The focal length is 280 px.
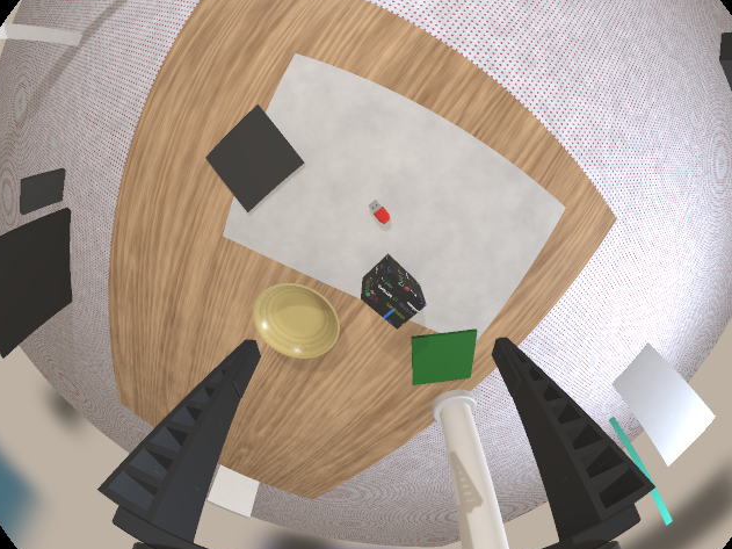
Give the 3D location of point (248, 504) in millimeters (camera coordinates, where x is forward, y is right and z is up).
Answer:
(1619, -994, -1924)

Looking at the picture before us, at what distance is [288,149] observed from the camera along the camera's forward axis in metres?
0.32

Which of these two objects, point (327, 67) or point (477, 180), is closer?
point (327, 67)

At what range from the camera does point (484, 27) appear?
674mm

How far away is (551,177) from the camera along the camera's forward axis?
0.32 metres

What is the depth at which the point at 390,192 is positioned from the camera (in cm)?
34.0

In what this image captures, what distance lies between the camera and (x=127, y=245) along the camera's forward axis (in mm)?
376

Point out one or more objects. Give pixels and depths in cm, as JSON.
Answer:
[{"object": "USB stick", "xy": [379, 211], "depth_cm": 34.2}, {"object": "tile", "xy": [253, 158], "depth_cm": 32.0}, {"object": "box", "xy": [392, 291], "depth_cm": 32.7}, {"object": "bowl", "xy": [296, 320], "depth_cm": 41.8}]

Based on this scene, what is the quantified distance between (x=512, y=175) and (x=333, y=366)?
409 millimetres

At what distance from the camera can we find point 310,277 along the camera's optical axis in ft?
1.29

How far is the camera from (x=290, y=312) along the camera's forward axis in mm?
412

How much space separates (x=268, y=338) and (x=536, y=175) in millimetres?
466

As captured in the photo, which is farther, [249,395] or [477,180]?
[249,395]

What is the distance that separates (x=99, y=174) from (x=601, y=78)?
2.47 m

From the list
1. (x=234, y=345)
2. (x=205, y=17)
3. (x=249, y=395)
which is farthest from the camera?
(x=249, y=395)

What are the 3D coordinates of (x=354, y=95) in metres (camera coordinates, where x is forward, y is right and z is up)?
(0.291, -0.015, 0.218)

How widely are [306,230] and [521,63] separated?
106.3cm

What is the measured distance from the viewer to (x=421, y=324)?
419 millimetres
